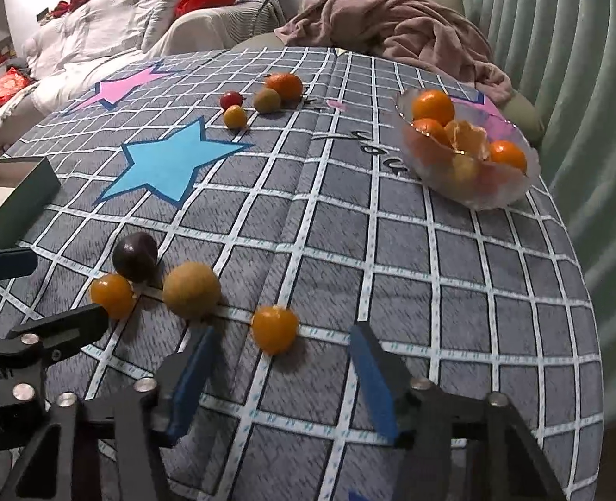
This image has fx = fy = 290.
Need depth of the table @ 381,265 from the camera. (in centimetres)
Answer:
The table @ 381,265 sits 15.2 cm from the camera.
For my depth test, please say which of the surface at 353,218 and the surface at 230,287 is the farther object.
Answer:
Of the pair the surface at 353,218 and the surface at 230,287, the one farther out is the surface at 353,218.
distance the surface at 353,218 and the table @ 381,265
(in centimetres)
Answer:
The actual distance between the surface at 353,218 and the table @ 381,265 is close to 3.6 cm.
